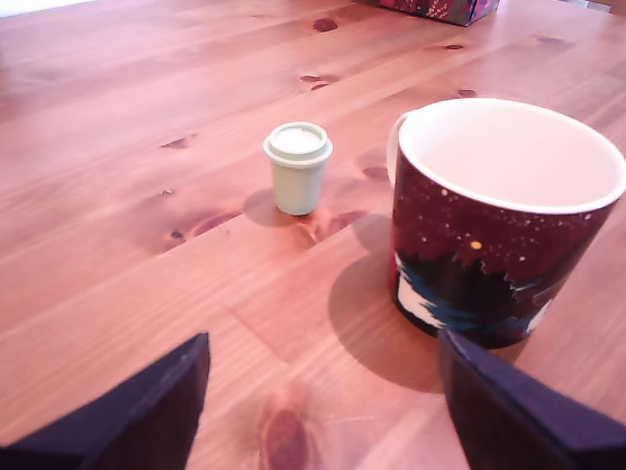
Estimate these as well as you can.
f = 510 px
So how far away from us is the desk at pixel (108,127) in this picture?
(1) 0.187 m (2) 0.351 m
2
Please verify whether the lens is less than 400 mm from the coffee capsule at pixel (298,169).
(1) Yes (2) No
1
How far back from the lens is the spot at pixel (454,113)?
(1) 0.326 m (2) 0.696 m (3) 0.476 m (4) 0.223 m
4
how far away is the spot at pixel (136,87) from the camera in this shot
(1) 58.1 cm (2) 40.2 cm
2
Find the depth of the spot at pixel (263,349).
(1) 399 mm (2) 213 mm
2
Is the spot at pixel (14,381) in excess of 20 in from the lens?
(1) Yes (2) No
2
